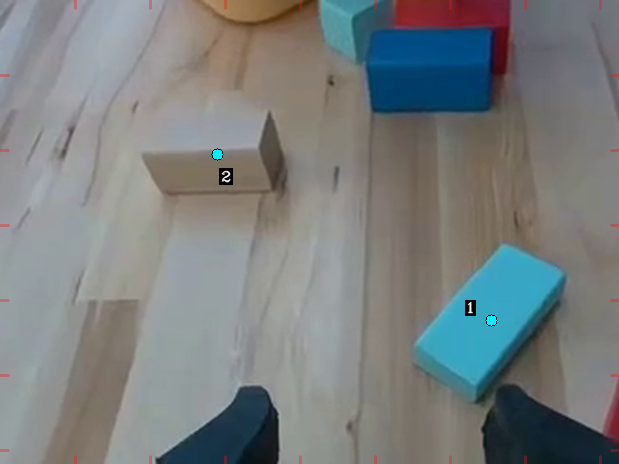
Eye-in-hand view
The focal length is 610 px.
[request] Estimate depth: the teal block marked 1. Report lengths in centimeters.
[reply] That's 22.6 centimetres.
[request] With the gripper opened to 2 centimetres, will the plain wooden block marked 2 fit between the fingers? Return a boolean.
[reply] False
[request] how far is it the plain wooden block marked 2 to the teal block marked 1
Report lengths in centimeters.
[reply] Around 14.8 centimetres, point to point.
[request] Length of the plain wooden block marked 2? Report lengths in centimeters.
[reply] It measures roughly 6.4 centimetres.
